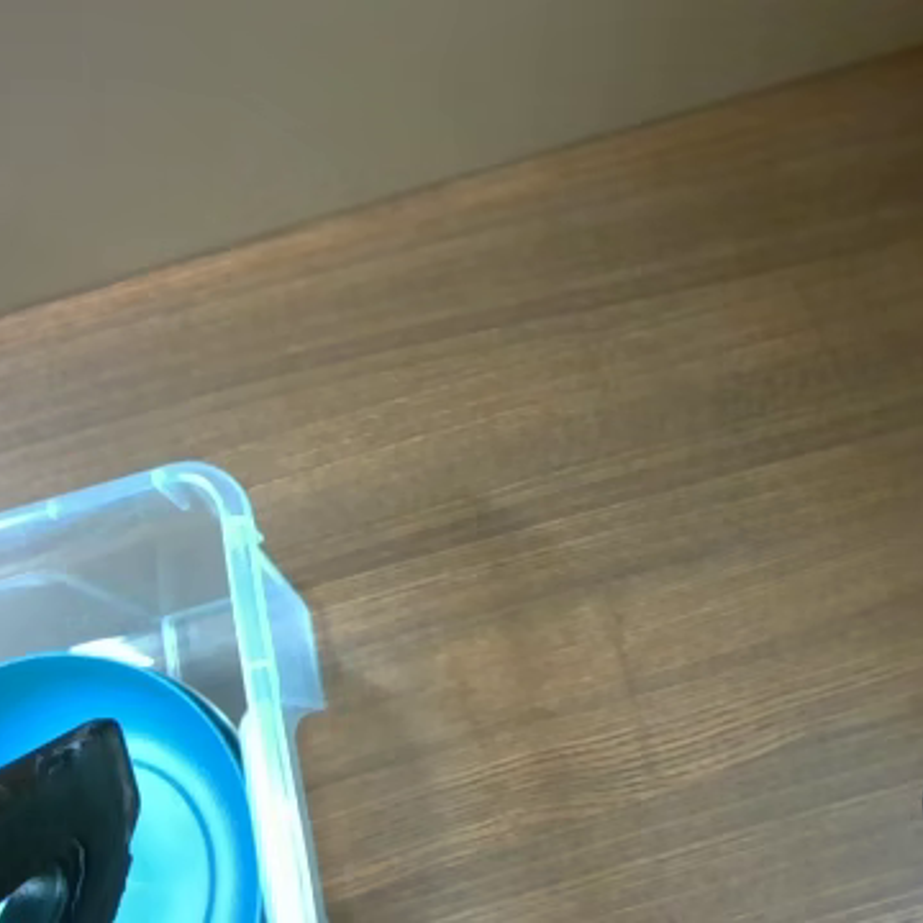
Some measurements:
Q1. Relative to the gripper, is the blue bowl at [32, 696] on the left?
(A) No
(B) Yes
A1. B

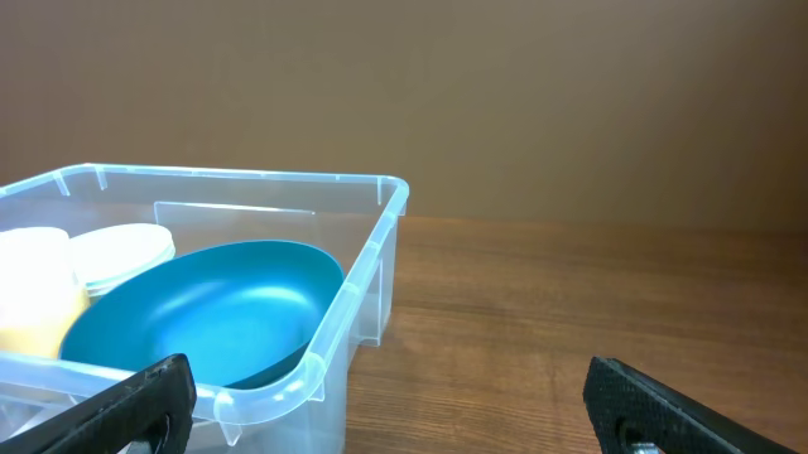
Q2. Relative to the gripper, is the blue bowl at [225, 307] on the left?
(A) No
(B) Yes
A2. B

